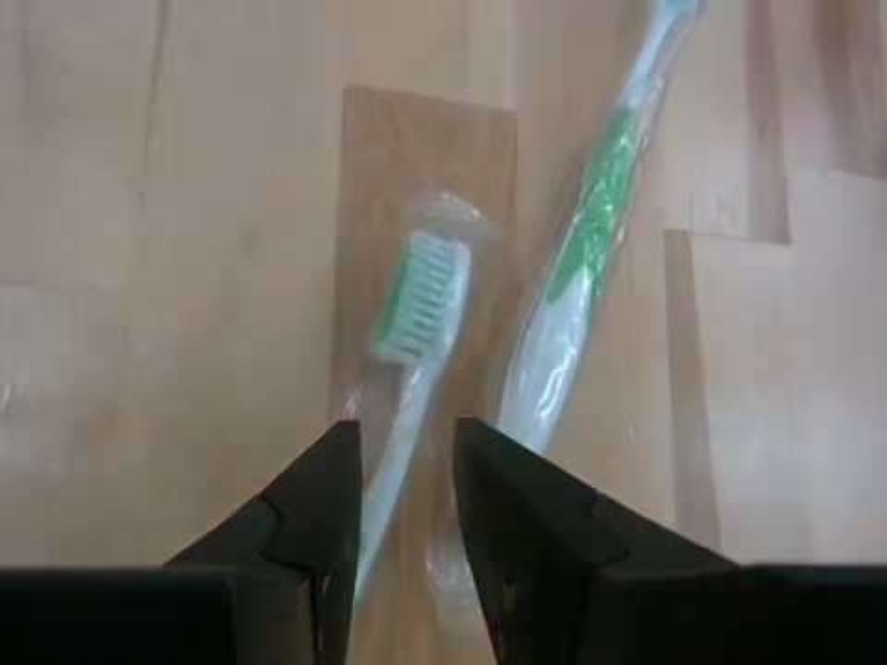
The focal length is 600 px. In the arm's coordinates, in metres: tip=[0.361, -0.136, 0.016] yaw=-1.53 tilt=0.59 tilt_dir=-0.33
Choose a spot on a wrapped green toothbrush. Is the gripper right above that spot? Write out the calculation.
Wrapped green toothbrush: at (411, 396)
Where the gripper would land: (378, 445)
Offset right in the image ~ 0.007 m
Offset up in the image ~ 0.011 m
Image right, in the arm's axes = (cos(yaw), sin(yaw)) = (cos(-1.53), sin(-1.53)) = (0.041, -0.999)
Image up, in the arm's axes = (-sin(yaw), cos(yaw)) = (0.999, 0.041)
Move = offset right * image right + offset up * image up = 0.007 * (0.041, -0.999) + 0.011 * (0.999, 0.041) = (0.011, -0.007) m
Goal = tip + move = (0.361, -0.136) + (0.011, -0.007) = (0.372, -0.143) m
Distance to move = sqrt(0.011**2 + (-0.007)**2) = 0.013 m
Lined up (within 0.02 m)? 0.013 < 0.02, so yes
